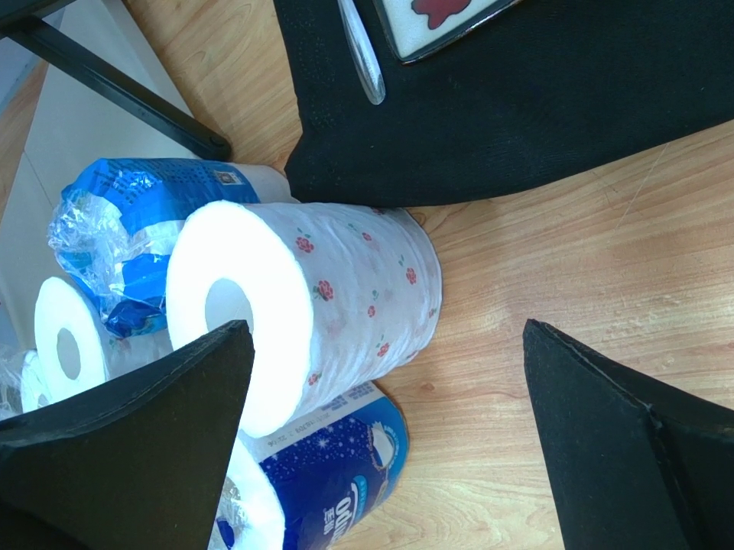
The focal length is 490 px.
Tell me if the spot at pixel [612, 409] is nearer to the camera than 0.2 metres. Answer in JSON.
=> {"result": true}
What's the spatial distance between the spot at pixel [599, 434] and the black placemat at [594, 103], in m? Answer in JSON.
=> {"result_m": 0.175}
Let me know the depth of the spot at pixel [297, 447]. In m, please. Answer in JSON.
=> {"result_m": 0.253}
